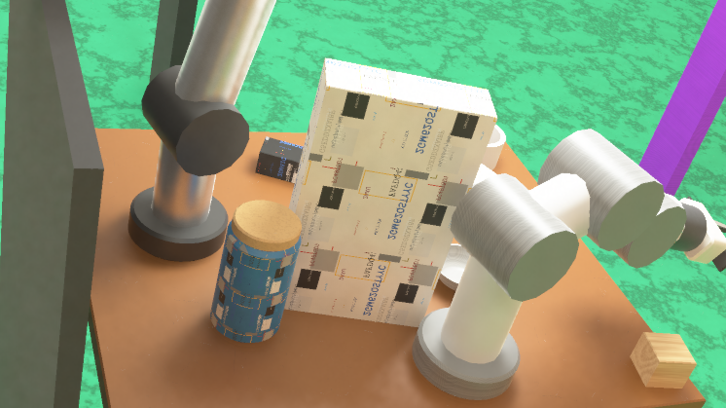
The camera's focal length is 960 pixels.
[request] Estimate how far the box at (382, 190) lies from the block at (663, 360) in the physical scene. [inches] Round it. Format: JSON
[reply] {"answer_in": 16}
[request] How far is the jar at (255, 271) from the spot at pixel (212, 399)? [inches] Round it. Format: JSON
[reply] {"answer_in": 5}
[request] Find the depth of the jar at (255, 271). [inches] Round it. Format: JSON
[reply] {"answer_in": 39}
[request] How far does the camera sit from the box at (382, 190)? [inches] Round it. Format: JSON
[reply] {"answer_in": 41}
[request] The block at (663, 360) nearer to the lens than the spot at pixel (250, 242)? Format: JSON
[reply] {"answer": false}
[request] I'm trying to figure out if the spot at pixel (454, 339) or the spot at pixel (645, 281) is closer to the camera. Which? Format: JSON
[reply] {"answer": "spot at pixel (454, 339)"}
